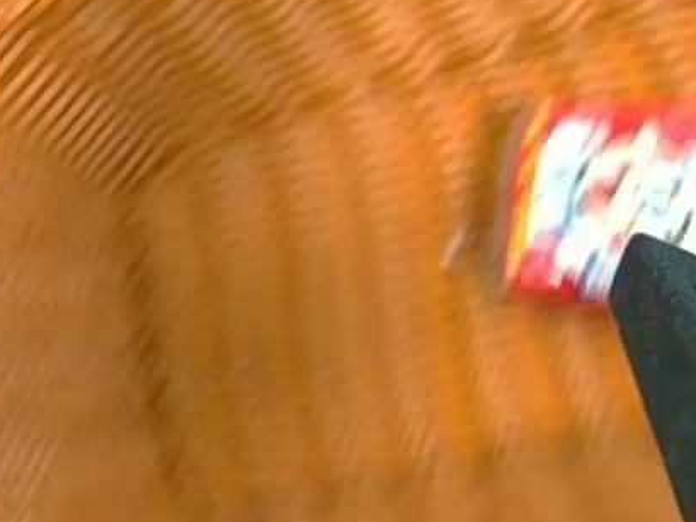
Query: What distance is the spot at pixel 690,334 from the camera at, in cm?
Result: 11.1 cm
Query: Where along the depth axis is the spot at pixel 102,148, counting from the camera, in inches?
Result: 14.0 in
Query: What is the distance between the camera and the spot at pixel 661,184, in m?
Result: 0.303 m
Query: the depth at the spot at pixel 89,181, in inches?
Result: 13.9 in
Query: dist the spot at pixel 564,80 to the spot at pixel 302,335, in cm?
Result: 11.0 cm
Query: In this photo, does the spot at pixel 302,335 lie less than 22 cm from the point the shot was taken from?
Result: no
